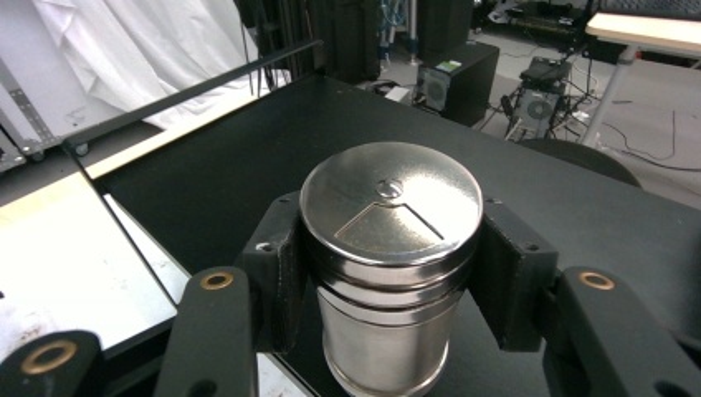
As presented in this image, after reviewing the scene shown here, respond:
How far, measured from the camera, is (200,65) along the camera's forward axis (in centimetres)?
172.3

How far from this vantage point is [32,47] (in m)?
1.36

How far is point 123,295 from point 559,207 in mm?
375

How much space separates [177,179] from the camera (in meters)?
0.23

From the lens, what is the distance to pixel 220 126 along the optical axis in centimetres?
27.9

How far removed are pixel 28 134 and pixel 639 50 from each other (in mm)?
2383

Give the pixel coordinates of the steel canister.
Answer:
(389, 265)

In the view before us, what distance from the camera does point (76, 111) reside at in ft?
5.12

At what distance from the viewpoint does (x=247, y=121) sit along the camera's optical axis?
0.28 m

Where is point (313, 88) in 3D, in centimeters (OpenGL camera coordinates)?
(-3.3, 9.7, -32.1)

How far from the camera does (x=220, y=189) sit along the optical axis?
8.84 inches

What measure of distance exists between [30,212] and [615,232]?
1.997 ft

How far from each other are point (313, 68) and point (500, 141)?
185 mm

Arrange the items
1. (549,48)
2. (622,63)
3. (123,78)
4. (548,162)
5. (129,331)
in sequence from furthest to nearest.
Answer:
(549,48) > (123,78) > (622,63) > (129,331) > (548,162)

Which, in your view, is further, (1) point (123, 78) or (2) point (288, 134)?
(1) point (123, 78)

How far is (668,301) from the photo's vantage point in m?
0.16

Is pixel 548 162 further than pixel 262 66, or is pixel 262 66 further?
pixel 262 66

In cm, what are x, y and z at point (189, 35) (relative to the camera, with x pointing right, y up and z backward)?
(-73.9, 74.4, -164.0)
